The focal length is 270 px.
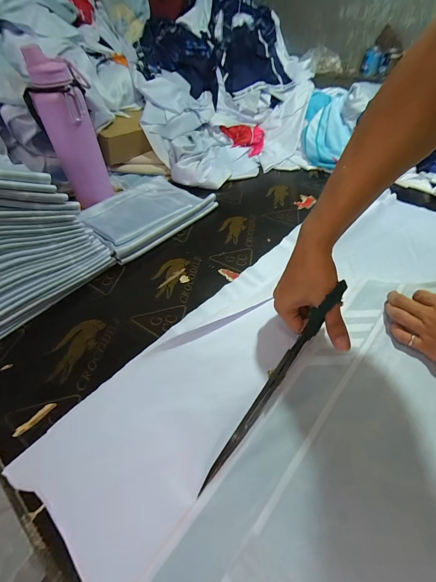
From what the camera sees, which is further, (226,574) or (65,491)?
(65,491)

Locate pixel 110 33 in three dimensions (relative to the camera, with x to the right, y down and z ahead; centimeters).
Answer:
(-31.5, -75.7, 78.9)

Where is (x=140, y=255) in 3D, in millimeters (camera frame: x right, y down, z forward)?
(-157, -72, 547)

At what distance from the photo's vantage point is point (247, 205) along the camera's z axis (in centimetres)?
68.5

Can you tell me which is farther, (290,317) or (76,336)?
(76,336)

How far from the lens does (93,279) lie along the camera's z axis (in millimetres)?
500

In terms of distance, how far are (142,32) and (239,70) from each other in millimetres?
337

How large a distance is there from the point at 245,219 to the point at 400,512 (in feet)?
1.80

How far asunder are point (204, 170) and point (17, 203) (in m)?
0.49

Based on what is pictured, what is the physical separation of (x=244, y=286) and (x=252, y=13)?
1.01m

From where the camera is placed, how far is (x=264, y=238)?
0.58 metres

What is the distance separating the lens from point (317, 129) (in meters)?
0.83

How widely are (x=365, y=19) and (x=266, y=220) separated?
30.22 inches

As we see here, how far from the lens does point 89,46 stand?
634mm

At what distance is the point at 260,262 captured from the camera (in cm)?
52.2

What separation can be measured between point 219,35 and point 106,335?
39.89 inches

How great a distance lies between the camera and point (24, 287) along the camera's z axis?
1.373 feet

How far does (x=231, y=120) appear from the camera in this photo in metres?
0.86

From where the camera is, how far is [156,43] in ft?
2.73

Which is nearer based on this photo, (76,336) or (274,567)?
(274,567)

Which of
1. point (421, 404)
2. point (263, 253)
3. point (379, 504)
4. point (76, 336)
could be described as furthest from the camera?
point (263, 253)

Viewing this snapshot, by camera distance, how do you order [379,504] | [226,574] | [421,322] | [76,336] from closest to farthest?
[226,574] < [379,504] < [421,322] < [76,336]

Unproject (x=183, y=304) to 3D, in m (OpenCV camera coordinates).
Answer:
(-0.059, 0.022, 0.461)
